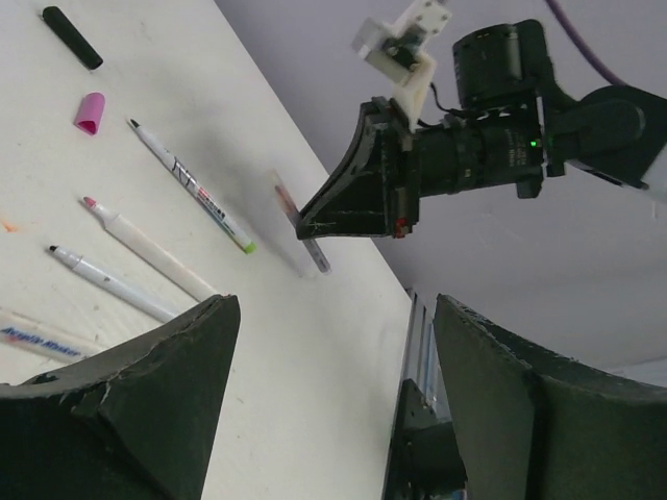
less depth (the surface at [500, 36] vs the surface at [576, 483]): the surface at [576, 483]
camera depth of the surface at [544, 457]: 3 inches
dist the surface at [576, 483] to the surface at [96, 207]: 10 inches
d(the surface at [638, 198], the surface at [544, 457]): 24 inches
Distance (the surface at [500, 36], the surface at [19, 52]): 13 inches
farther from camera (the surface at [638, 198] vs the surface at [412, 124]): the surface at [638, 198]
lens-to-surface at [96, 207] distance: 9 inches
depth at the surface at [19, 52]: 10 inches
